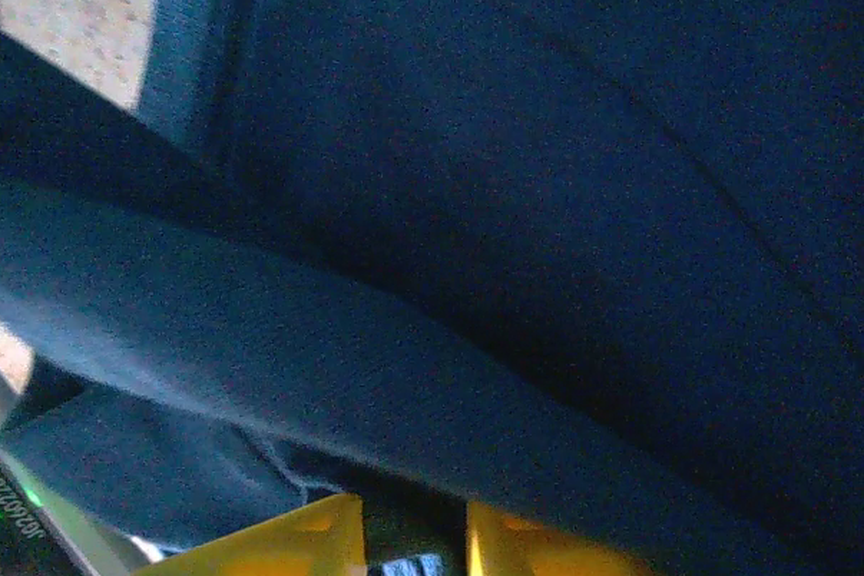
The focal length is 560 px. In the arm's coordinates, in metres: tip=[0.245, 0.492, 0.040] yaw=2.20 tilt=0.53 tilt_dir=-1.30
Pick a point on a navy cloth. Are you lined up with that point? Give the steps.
Navy cloth: at (509, 241)
Going straight down, the gripper lands at: (430, 504)
Offset right in the picture: about 0.009 m
Offset up in the picture: about 0.045 m
Picture right, in the arm's axes = (cos(yaw), sin(yaw)) = (cos(2.20), sin(2.20)) = (-0.589, 0.808)
Picture up, in the arm's axes = (-sin(yaw), cos(yaw)) = (-0.808, -0.589)
Move = offset right * picture right + offset up * picture up = 0.009 * (-0.589, 0.808) + 0.045 * (-0.808, -0.589) = (-0.042, -0.019) m
New position = tip + move = (0.245, 0.492) + (-0.042, -0.019) = (0.203, 0.473) m
Length of the move = sqrt((-0.042)^2 + (-0.019)^2) = 0.046 m
Lined up (within 0.02 m)? 0.046 >= 0.02, so no
